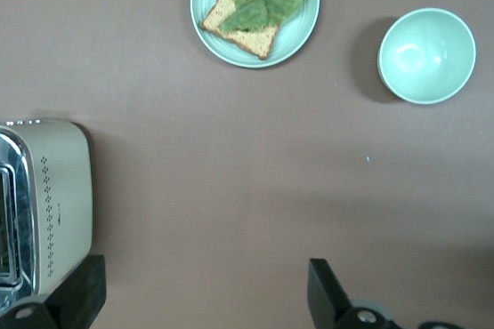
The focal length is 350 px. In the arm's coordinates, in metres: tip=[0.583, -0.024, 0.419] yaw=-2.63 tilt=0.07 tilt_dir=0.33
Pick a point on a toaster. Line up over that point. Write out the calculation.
Toaster: pixel (23, 172)
Spot straight below the gripper: (239, 164)
Error right in the picture ≈ -0.261 m
Error up in the picture ≈ 0.016 m (as if seen from straight overhead; perspective puts the point's pixel below the landing spot)
Picture right, in the arm's axes = (cos(yaw), sin(yaw)) = (cos(-2.63), sin(-2.63)) = (-0.872, -0.490)
Picture up, in the arm's axes = (-sin(yaw), cos(yaw)) = (0.490, -0.872)
Move = error right × picture right + error up × picture up = -0.261 × (-0.872, -0.490) + 0.016 × (0.490, -0.872) = (0.235, 0.114) m
Target = tip + move = (0.583, -0.024) + (0.235, 0.114) = (0.818, 0.090) m
Length of the move = √(0.235² + 0.114²) = 0.261 m
Lined up before moving (within 0.02 m)? 0.261 ≥ 0.02, so no
